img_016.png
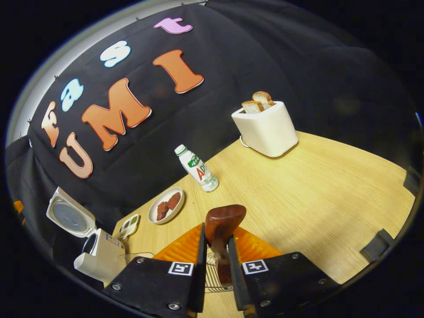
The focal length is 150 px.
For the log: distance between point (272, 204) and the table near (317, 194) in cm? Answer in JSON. {"answer_cm": 11}
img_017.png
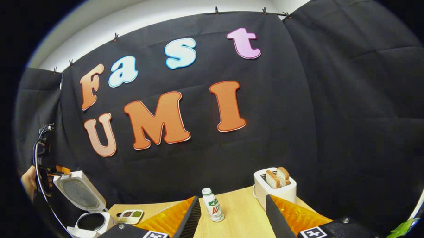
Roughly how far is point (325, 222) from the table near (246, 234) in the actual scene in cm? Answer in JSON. {"answer_cm": 51}
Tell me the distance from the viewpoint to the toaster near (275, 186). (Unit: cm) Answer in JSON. {"answer_cm": 44}
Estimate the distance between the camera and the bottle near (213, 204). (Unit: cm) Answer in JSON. {"answer_cm": 50}
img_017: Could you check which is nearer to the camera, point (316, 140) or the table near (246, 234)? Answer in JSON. {"answer": "table near (246, 234)"}
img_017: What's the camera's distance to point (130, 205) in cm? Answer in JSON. {"answer_cm": 75}
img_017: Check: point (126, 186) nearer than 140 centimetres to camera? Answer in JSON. {"answer": true}
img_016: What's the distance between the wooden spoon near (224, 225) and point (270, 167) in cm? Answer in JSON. {"answer_cm": 36}
